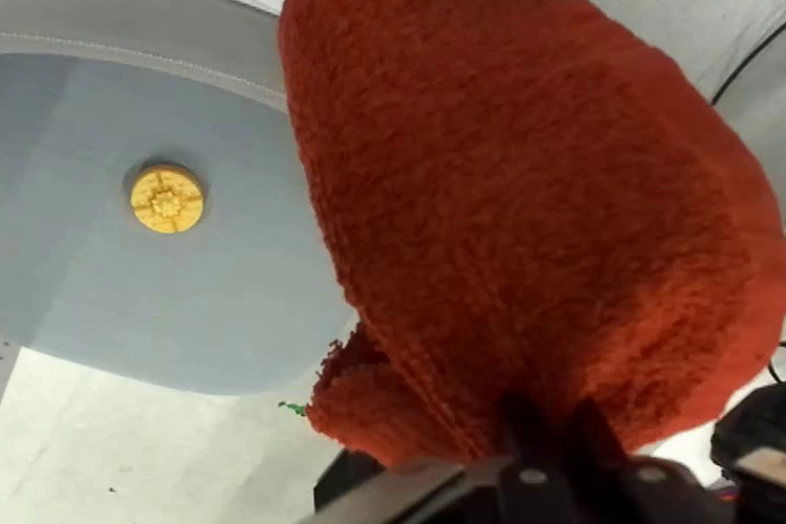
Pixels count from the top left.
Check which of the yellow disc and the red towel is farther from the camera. The yellow disc, it's more distant.
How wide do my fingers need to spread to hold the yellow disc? Roughly 7.6 cm.
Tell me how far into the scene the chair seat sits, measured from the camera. 87.0 cm.
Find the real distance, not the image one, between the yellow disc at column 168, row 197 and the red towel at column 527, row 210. Approximately 69.5 cm.
